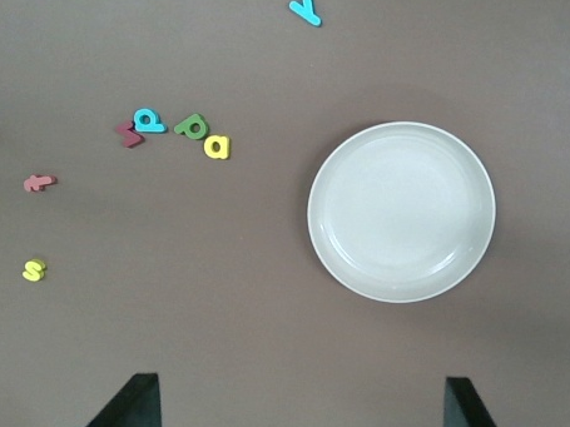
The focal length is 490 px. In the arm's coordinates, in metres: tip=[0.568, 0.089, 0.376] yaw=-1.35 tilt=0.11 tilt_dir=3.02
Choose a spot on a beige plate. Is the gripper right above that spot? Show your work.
Beige plate: at (401, 213)
Where the gripper would land: (338, 191)
Gap right in the image ≈ 0.069 m
Gap up in the image ≈ -0.026 m
Image right, in the arm's axes = (cos(yaw), sin(yaw)) = (cos(-1.35), sin(-1.35)) = (0.219, -0.976)
Image up, in the arm's axes = (-sin(yaw), cos(yaw)) = (0.976, 0.219)
Move = gap right × image right + gap up × image up = 0.069 × (0.219, -0.976) + (-0.026) × (0.976, 0.219) = (-0.010, -0.073) m
Target = tip + move = (0.568, 0.089) + (-0.010, -0.073) = (0.558, 0.016) m
Distance to move = √((-0.010)² + (-0.073)²) = 0.074 m
Lined up (within 0.02 m)? 0.074 ≥ 0.02, so no
